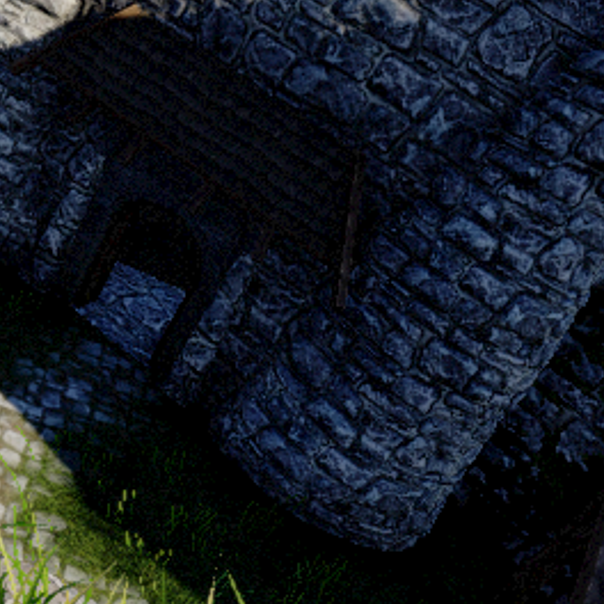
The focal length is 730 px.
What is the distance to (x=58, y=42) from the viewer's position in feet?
35.0

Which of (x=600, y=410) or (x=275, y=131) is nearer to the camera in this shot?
(x=275, y=131)

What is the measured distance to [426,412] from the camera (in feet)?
34.7

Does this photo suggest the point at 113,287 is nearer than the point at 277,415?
No

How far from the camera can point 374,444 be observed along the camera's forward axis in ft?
35.4

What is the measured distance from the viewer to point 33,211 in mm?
12681

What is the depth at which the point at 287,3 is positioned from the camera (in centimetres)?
1027

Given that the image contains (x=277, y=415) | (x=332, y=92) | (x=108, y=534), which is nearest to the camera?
(x=108, y=534)

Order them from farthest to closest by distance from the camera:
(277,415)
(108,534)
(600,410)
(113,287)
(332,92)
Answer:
(113,287) > (600,410) > (277,415) > (332,92) > (108,534)

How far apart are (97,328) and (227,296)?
291 cm

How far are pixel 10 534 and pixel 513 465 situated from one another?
8293mm

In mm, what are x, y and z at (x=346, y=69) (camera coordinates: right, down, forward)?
(561, -3269, 10292)

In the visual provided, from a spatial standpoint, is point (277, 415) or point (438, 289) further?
point (277, 415)

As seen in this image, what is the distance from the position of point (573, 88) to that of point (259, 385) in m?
6.07

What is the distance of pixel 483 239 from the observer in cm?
977

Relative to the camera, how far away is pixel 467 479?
44.4ft

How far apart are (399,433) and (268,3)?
21.0 ft

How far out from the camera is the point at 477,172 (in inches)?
393

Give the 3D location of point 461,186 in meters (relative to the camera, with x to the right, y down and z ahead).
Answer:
(2.02, -1.56, 10.05)

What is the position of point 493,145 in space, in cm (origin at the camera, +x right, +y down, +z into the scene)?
(240, -207, 990)

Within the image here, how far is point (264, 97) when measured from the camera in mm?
10599

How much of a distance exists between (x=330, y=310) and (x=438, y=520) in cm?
440

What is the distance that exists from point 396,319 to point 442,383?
1.05 metres
